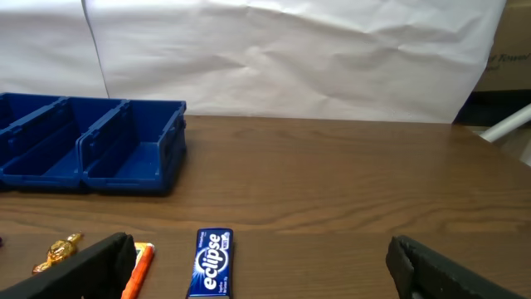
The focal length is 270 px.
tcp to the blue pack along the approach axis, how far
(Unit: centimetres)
~8.2 cm

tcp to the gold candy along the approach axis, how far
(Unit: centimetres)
~11.7 cm

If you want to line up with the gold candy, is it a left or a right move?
left

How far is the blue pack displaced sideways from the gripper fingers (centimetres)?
left by 4.9 cm

